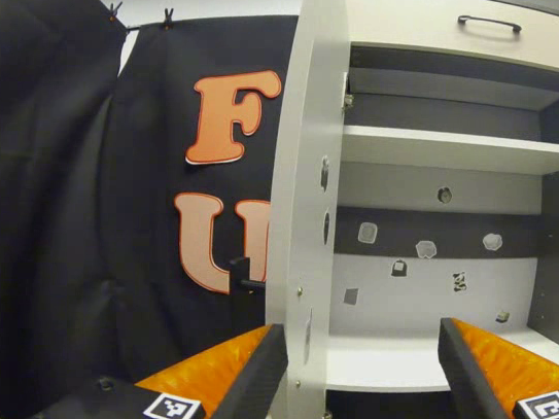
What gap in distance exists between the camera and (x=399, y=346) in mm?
585

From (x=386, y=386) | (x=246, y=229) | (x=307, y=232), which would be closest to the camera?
(x=307, y=232)

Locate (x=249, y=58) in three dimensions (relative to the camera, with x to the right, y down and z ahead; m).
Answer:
(-0.130, -0.581, 1.031)

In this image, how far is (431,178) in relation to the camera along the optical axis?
2.134 feet

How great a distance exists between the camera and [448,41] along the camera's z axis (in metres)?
0.419

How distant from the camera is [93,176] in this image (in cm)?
97.3

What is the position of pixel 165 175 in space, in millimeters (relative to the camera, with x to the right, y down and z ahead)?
(-388, -117, 1056)

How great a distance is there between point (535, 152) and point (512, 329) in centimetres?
50.9

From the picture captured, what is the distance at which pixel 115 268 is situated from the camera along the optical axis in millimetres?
1001

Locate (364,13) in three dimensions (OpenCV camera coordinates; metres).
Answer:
(0.128, -0.381, 0.459)

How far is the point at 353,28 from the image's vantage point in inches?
18.16

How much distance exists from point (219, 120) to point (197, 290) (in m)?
0.624

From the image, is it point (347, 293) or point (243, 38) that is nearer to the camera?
point (347, 293)

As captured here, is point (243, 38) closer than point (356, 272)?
No

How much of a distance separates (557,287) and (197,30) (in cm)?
149.1

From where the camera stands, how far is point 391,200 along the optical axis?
0.675 metres

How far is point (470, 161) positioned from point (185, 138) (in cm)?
85.9

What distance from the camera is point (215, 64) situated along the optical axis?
1.057m

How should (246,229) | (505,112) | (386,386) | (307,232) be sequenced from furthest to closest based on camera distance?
(246,229) > (505,112) > (386,386) > (307,232)

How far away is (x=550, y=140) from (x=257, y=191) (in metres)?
0.797

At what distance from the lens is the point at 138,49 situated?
109.9 centimetres

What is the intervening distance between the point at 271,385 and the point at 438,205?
643mm

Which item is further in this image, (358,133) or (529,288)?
(529,288)
